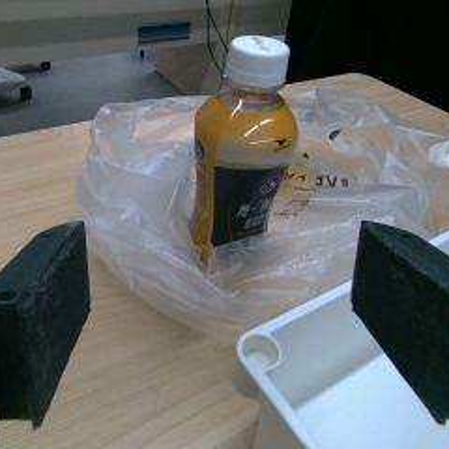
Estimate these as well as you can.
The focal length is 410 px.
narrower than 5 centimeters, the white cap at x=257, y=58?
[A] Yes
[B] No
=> A
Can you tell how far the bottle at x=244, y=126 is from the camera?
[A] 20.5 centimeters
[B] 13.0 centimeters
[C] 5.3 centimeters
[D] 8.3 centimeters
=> A
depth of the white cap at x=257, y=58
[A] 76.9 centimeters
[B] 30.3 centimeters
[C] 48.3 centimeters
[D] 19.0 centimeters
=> D
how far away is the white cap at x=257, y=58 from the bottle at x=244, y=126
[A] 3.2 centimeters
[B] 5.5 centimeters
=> A
